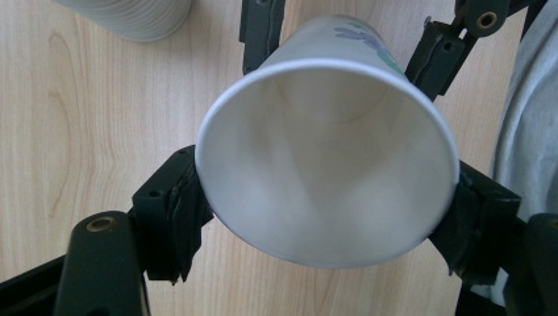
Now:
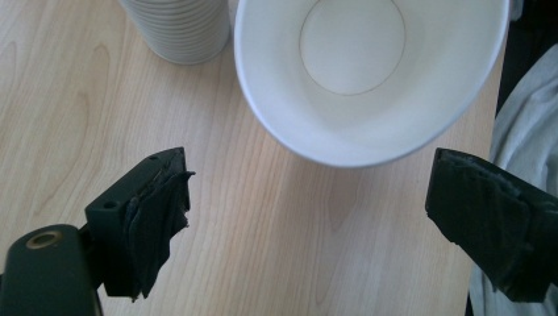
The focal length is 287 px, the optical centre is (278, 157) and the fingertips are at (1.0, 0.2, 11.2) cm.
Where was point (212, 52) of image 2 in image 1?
[177, 21]
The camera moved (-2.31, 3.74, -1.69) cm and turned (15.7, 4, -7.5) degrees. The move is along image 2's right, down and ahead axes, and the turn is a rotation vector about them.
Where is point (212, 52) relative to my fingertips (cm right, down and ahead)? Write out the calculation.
Same point in image 1: (177, 21)
Lens distortion: small
Corrected for the turn = (177, 21) rotated by (-15.7, -4, 7.5) degrees = (177, 94)
Disparity in y = 94 - 52 = 42 px
Pixels from centre = 94 - 157 = -63 px
Depth = (focal length × move down - pixels from centre × move ahead) / disparity = (287 × 3.74 - (-63) × (-1.69)) / 42 = (1073.38 - 106.47) / 42 = 966.91 / 42 = 23.0 cm
Right of the camera = (x - centre x) × depth / focal length = (212 - 278) × 23.0 / 287 = -5.3 cm
Down from the camera = (y - centre y) × depth / focal length = (52 - 157) × 23.0 / 287 = -8.4 cm
Offset = (right, down, depth) - fingertips = (-5.3, -8.4, 23.0) - (1.0, 0.2, 11.2) = (-6.3, -8.6, 11.8) cm
Between the fingers? no
